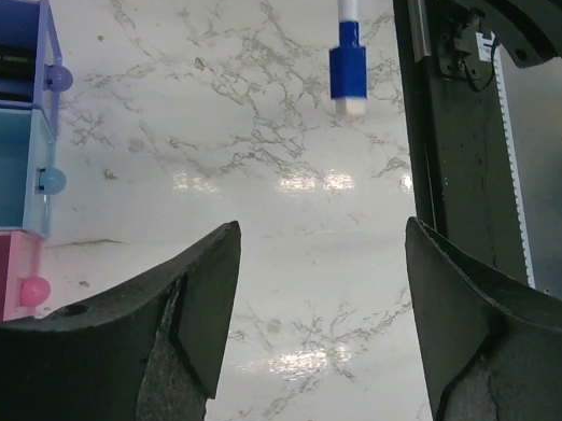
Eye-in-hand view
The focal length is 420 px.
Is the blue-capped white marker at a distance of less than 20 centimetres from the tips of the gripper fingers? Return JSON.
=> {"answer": true}
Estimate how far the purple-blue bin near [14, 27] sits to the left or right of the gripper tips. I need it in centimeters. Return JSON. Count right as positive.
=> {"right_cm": -21.6}
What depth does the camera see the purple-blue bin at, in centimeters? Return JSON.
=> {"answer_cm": 29.2}
